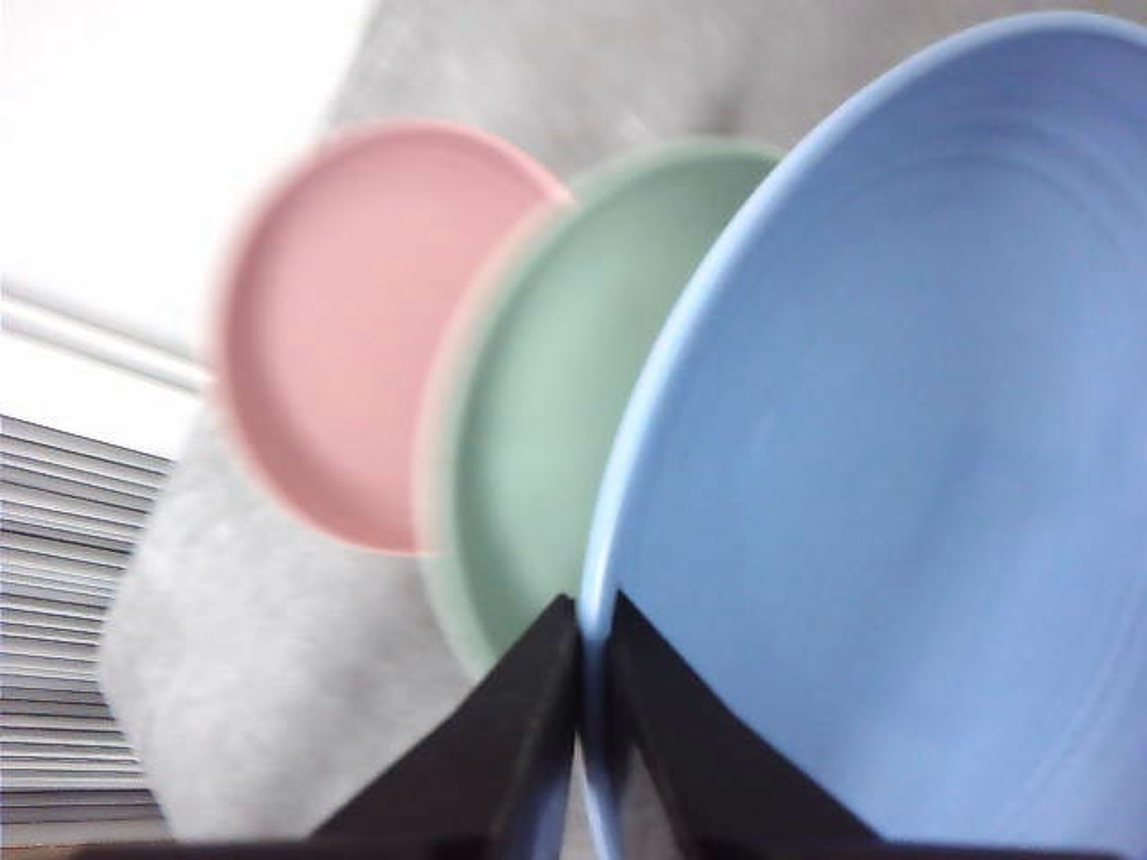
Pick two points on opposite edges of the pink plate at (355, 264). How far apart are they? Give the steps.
True span: about 17.8 cm
Opposite edges: (283, 498), (443, 124)
Span in the image = sqrt((443 - 283)^2 + (498 - 124)^2) = 407 px
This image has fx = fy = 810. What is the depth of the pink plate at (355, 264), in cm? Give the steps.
Depth = focal length * true span / span in the image = 810 * 17.8 / 407 = 35.4 cm
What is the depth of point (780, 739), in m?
0.159
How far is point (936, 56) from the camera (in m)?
0.124
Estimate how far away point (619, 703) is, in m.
0.099
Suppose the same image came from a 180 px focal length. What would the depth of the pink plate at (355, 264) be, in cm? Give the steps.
Depth = focal length * true span / span in the image = 180 * 17.8 / 407 = 7.9 cm
